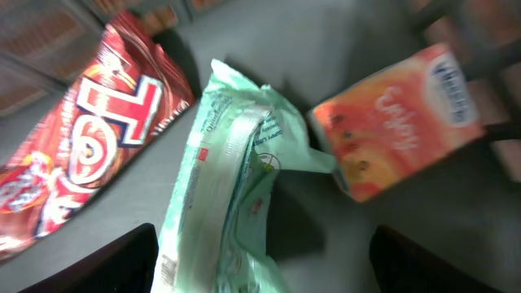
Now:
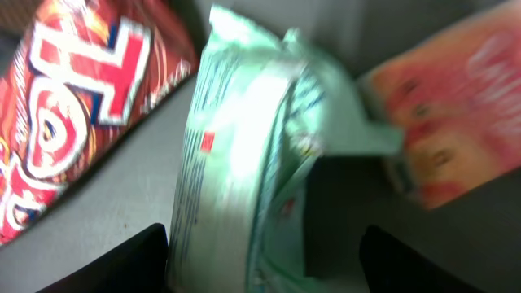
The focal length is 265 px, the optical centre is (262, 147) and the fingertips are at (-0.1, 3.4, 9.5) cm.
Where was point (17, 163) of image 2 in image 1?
[60, 174]
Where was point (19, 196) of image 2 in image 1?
[61, 198]
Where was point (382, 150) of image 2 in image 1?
[321, 169]
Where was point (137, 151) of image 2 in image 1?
[148, 164]
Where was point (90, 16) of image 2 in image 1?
[124, 73]
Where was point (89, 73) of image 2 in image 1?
[120, 110]
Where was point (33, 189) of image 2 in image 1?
[73, 192]
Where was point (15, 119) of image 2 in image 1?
[59, 142]
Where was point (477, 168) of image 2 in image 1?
[387, 173]
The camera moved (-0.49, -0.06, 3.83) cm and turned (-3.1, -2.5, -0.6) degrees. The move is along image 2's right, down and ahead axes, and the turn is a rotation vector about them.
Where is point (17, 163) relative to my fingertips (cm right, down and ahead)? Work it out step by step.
Match in image 1: (60, 174)
Lens distortion: small
Without the rotation = (60, 174) rotated by (3.1, 2.5, 0.6) degrees = (78, 157)
Disparity in x = 78 - 17 = 61 px
Pixels from centre = 78 - 262 = -184 px
Depth = (focal length * move right - pixels from centre * move ahead) / disparity = (265 * (-0.49) - (-184) * 3.83) / 61 = (-129.85 - (-704.72)) / 61 = 574.87 / 61 = 9.4 cm
Right of the camera = (x - centre x) * depth / focal length = (17 - 262) * 9.4 / 265 = -8.7 cm
Down from the camera = (y - centre y) * depth / focal length = (163 - 147) * 9.4 / 265 = 0.6 cm
Offset = (right, down, depth) - fingertips = (-8.7, 0.6, 9.4) - (-0.1, 3.4, 9.5) = (-8.6, -2.8, -0.1) cm
If I closed now, would that point be between the fingertips? no
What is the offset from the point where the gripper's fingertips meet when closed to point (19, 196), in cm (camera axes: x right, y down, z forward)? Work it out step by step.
Match in image 1: (61, 198)
Lens distortion: small
Without the rotation = (61, 198) rotated by (3.1, 2.5, 0.6) degrees = (80, 180)
Disparity in x = 80 - 19 = 61 px
Pixels from centre = 80 - 262 = -182 px
Depth = (focal length * move right - pixels from centre * move ahead) / disparity = (265 * (-0.49) - (-182) * 3.83) / 61 = (-129.85 - (-697.06)) / 61 = 567.21 / 61 = 9.3 cm
Right of the camera: about -8.7 cm
Down from the camera: about 1.8 cm
Offset = (right, down, depth) - fingertips = (-8.7, 1.8, 9.3) - (-0.1, 3.4, 9.5) = (-8.6, -1.6, -0.2) cm
If I closed now, would that point be between the fingertips? no
